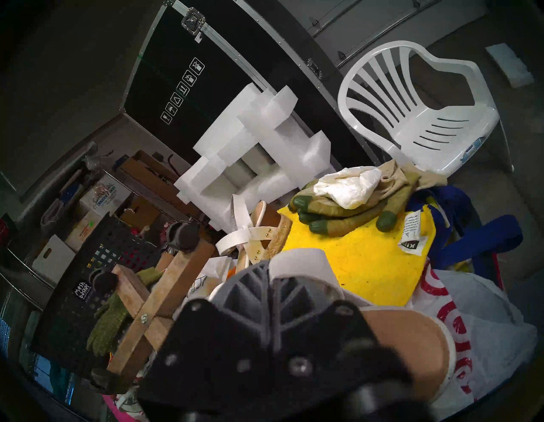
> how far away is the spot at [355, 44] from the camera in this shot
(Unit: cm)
225.3cm
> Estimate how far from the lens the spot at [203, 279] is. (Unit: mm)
403mm
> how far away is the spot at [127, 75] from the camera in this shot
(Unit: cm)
272.7cm
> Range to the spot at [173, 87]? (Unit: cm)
108.9cm
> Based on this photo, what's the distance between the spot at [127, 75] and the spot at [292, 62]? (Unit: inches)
128.3in
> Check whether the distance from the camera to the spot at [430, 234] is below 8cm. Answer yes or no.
no
